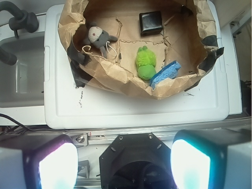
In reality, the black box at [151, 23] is 4.8 cm wide.
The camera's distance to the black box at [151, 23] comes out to 26.9 cm.
